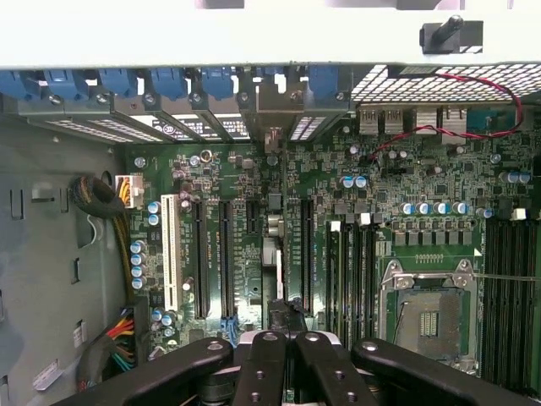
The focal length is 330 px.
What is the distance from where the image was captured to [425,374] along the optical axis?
85 millimetres

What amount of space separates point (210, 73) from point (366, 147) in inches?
6.13

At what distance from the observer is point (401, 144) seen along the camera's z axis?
25.0 centimetres

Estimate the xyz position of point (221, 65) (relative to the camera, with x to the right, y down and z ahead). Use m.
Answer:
(-0.015, -0.044, 0.102)

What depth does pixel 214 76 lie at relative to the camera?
0.128 m

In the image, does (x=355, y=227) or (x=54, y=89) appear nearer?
(x=54, y=89)

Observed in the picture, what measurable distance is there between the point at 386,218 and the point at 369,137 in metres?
0.063

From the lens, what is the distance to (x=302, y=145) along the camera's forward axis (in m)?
0.252

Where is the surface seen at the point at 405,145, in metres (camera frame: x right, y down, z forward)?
(0.102, -0.047, 0.250)

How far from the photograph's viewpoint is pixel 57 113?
0.470ft

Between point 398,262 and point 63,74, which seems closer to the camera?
point 63,74

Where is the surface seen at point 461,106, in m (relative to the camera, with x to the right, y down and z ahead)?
(0.126, -0.067, 0.218)

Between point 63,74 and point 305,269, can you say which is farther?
point 305,269

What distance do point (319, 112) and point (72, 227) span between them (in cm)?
15.6

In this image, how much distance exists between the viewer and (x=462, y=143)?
22.2 centimetres

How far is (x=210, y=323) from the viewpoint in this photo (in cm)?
25.9

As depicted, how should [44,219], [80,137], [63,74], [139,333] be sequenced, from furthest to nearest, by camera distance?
[139,333], [80,137], [44,219], [63,74]

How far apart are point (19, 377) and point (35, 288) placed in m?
0.040

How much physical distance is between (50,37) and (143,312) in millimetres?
198

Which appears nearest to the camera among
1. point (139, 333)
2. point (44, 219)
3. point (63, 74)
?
point (63, 74)

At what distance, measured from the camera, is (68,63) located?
100 millimetres

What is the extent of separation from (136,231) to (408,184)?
21.1 cm

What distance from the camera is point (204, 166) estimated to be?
0.252m
